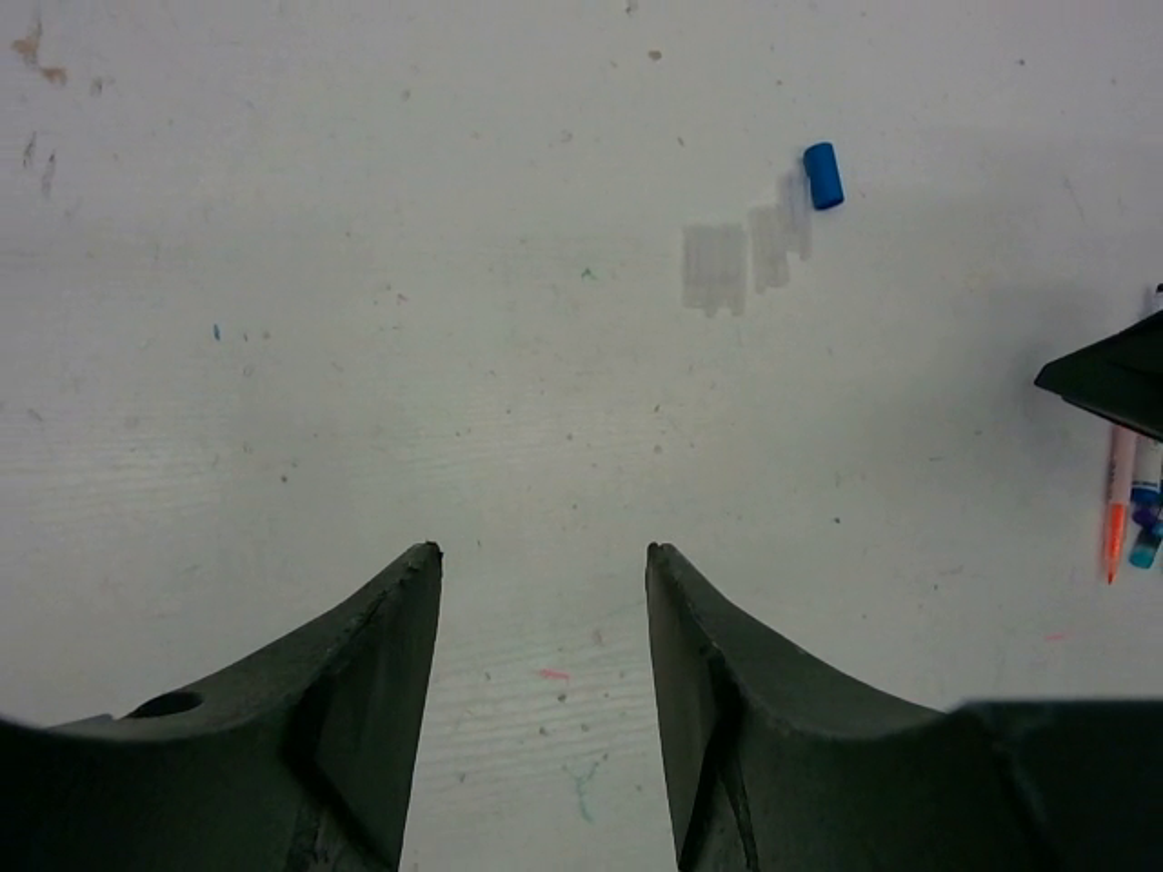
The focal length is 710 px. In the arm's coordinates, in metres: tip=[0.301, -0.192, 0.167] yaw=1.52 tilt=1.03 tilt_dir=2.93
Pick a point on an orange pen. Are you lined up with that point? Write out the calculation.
Orange pen: at (1120, 473)
Spot straight below the gripper: (471, 559)
Offset right in the image ~ 0.365 m
Offset up in the image ~ 0.051 m
Image right, in the arm's axes = (cos(yaw), sin(yaw)) = (cos(1.52), sin(1.52)) = (0.051, 0.999)
Image up, in the arm's axes = (-sin(yaw), cos(yaw)) = (-0.999, 0.051)
Move = offset right * image right + offset up * image up = 0.365 * (0.051, 0.999) + 0.051 * (-0.999, 0.051) = (-0.032, 0.367) m
Target = tip + move = (0.301, -0.192) + (-0.032, 0.367) = (0.269, 0.175) m
Distance to move = sqrt((-0.032)**2 + 0.367**2) = 0.368 m
Lined up (within 0.02 m)? 0.368 >= 0.02, so no
